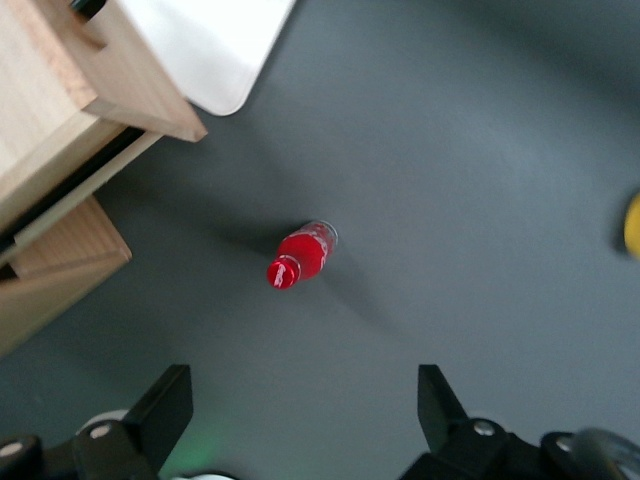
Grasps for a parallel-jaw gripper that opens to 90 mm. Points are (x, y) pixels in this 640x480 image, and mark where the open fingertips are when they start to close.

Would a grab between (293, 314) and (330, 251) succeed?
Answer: No

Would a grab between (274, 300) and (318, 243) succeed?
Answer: Yes

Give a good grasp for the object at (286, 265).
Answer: [[286, 291], [289, 242]]

